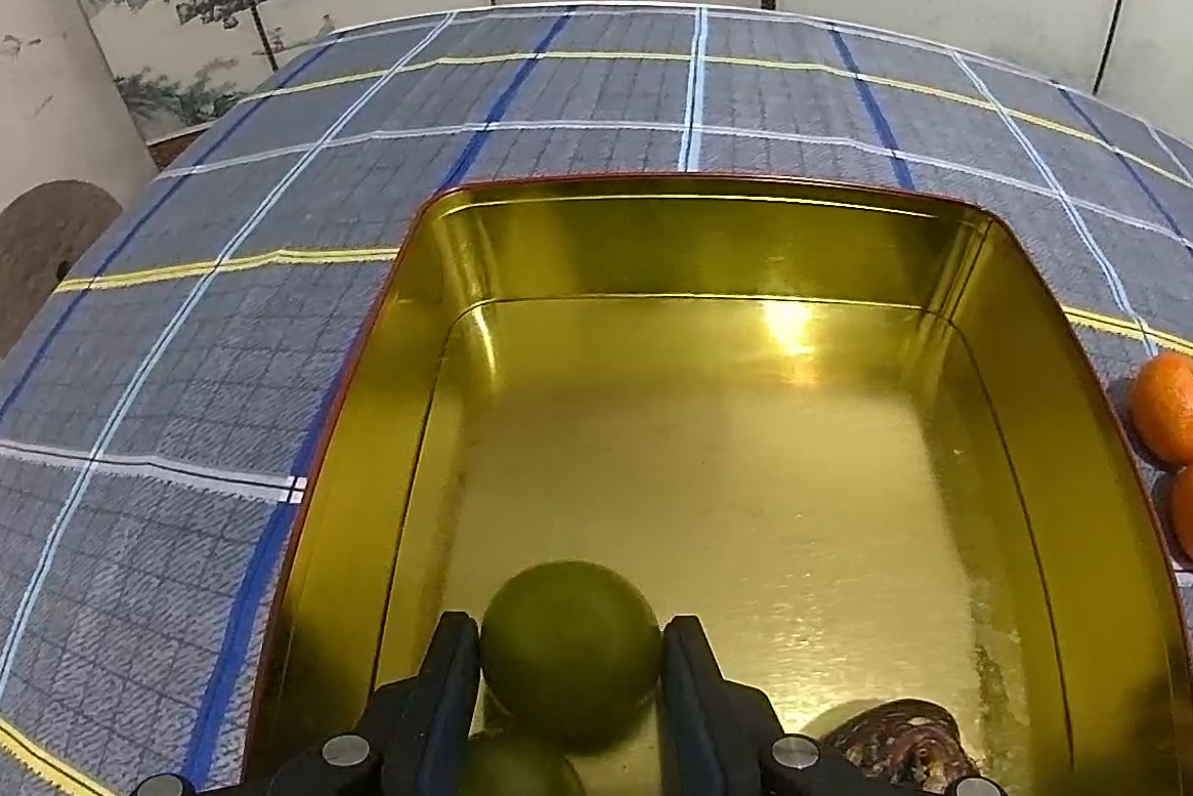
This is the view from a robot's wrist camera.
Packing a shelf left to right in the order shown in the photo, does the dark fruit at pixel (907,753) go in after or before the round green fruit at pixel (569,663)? After.
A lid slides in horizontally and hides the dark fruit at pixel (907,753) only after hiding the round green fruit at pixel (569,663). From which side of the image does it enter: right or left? Left.
